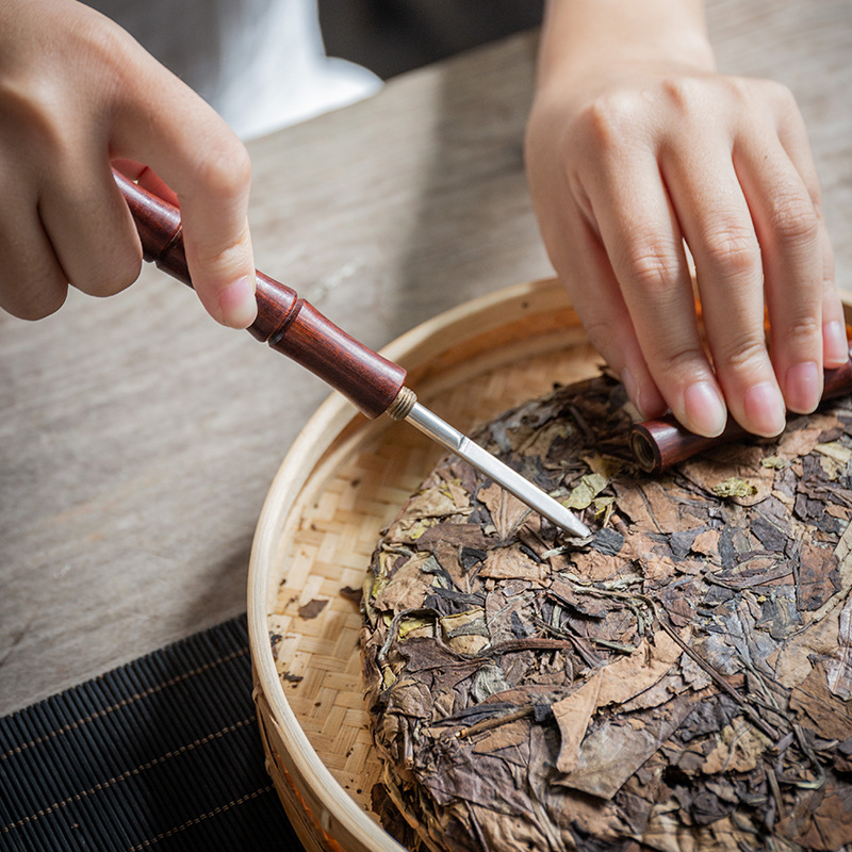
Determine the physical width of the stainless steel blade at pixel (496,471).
About 5 millimeters.
